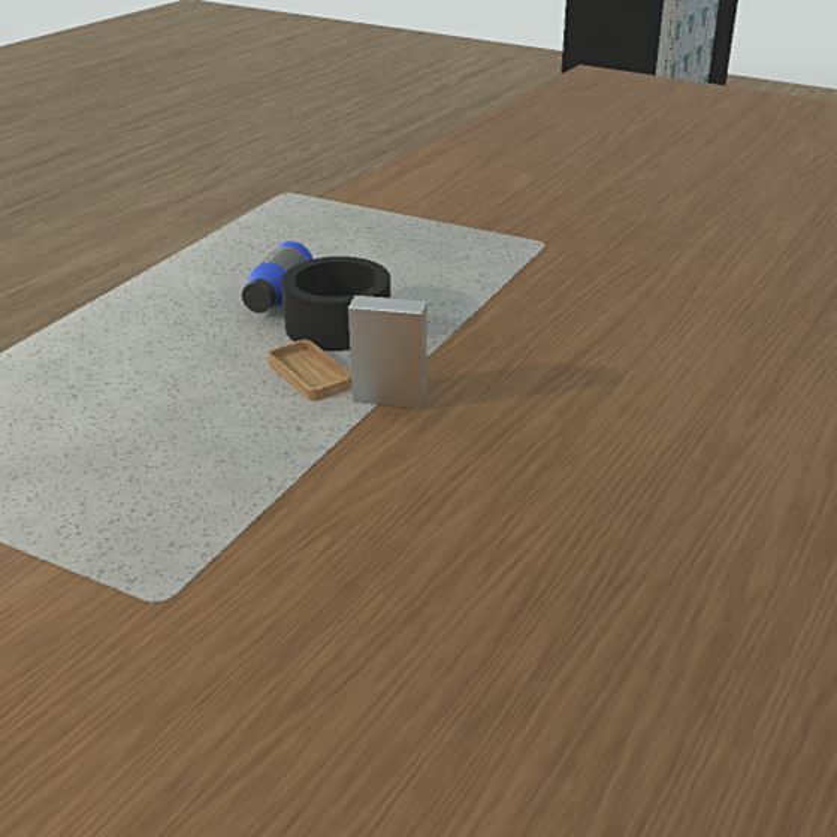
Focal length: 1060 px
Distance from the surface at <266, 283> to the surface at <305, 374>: 12.8 centimetres
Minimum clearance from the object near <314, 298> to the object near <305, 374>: 0.5 centimetres
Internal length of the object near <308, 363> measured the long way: 7.7 centimetres
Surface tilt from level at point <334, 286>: 90°
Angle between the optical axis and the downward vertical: 57°
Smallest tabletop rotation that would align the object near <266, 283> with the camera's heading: 18°
